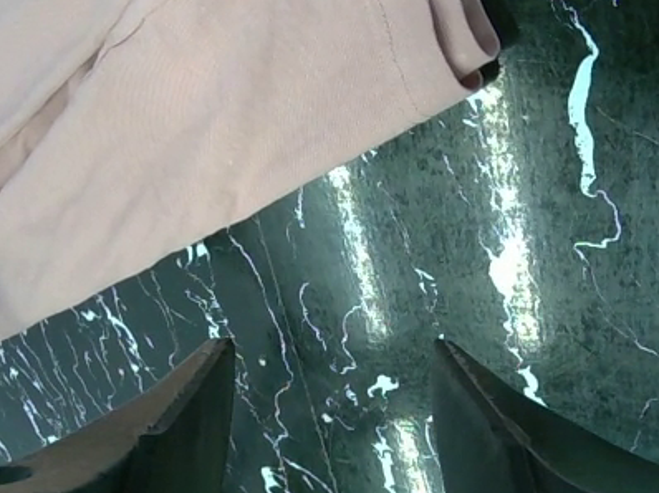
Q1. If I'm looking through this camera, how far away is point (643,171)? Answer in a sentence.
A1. The distance from the camera to point (643,171) comes out to 214 mm.

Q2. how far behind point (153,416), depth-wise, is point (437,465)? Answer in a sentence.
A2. Along the optical axis, point (437,465) is offset behind point (153,416) by 234 mm.

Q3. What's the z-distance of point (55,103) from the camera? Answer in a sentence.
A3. In this image, the depth of point (55,103) is roughly 362 mm.

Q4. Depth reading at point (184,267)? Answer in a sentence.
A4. The z-distance from the camera to point (184,267) is 378 mm.

